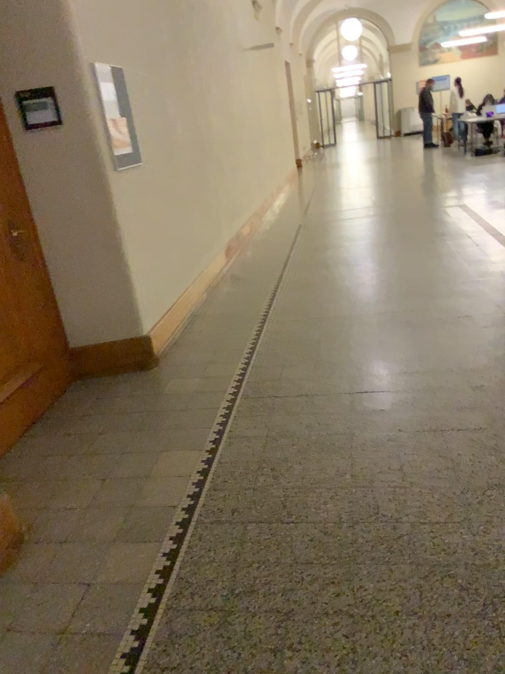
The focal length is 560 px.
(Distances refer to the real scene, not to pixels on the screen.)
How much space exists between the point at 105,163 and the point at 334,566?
2.53m

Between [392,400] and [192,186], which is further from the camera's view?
[192,186]

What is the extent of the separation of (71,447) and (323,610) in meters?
1.62

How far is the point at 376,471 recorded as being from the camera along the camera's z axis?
2.27 metres

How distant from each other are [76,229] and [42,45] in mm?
995

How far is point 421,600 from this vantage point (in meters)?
1.65

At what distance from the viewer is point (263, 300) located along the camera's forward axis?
457 cm

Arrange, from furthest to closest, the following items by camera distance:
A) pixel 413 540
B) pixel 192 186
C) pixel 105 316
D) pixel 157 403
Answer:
pixel 192 186
pixel 105 316
pixel 157 403
pixel 413 540

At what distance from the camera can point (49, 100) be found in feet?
10.1

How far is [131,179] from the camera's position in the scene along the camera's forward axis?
3676mm

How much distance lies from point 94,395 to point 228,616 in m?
1.94

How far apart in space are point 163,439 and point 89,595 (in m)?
0.96

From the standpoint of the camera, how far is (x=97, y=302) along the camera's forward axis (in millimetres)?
3508

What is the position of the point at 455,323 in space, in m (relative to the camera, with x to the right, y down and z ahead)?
(1.31, -0.04, 3.59)

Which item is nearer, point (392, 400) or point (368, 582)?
point (368, 582)

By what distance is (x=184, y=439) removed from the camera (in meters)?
2.73

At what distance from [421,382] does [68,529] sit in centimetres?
184

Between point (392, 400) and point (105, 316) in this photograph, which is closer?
point (392, 400)

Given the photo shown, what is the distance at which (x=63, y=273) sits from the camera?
3.43 m

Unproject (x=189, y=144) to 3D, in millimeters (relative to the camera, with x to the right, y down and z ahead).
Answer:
(-553, -1649, 4973)

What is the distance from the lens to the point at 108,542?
6.87ft

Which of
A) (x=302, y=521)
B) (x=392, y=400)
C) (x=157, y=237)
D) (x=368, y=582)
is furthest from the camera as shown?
(x=157, y=237)

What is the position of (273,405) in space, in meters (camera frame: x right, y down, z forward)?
(0.12, 0.40, 2.92)
